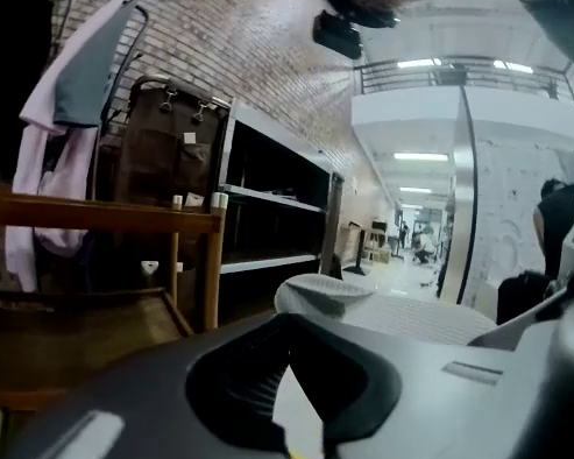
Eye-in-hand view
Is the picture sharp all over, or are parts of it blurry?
Parts are blurry, especially up close
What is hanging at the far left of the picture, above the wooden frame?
Pink and grey clothing
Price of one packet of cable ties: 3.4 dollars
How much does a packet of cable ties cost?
A packet of cable ties costs 3.4 dollars.
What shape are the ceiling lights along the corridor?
The ceiling lights are long, narrow rectangles.
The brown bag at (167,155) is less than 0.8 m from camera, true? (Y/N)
Y.
